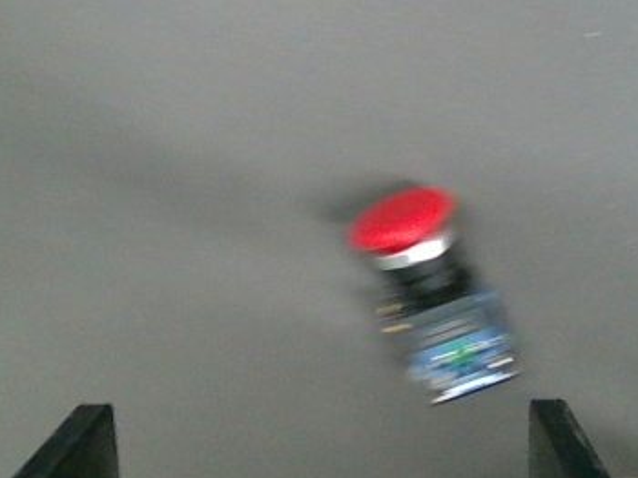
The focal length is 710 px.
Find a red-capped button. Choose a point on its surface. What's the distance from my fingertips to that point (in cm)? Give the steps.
Where the fingertips would meet: at (325, 448), depth ≈ 16.4 cm
Red-capped button: at (403, 219), depth ≈ 25.8 cm
Ahead = object depth - fingertip depth = 25.8 - 16.4 = 9.4 cm
Right of the fingertips ≈ 2.3 cm
Down from the fingertips ≈ -4.8 cm
Distance = √(ahead² + right² + down²) = √(9.4² + 2.3² + (-4.8)²) = 10.8 cm
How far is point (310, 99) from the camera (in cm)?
27.8
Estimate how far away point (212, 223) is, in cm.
29.3
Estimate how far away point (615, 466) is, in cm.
30.9
